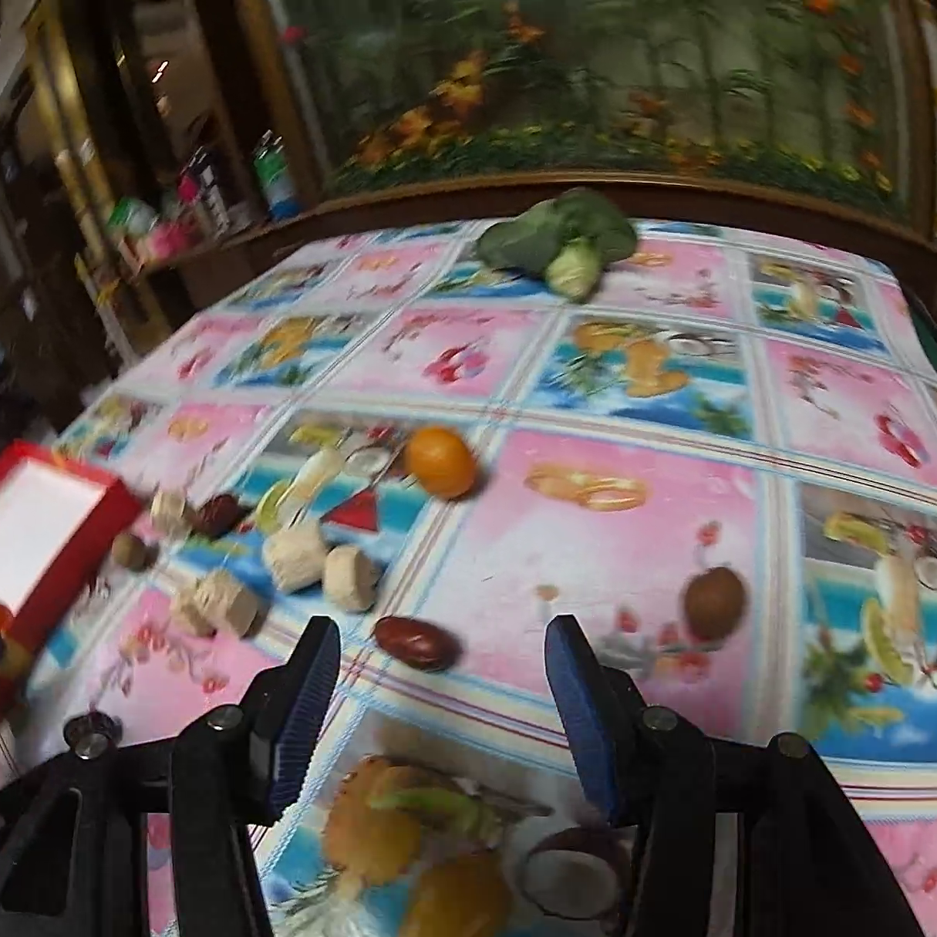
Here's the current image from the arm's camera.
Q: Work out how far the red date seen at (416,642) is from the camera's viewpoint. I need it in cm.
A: Around 15.2 centimetres.
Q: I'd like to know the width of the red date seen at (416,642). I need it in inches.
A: Around 0.7 inches.
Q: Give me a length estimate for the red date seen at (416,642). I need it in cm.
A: Around 3.2 centimetres.
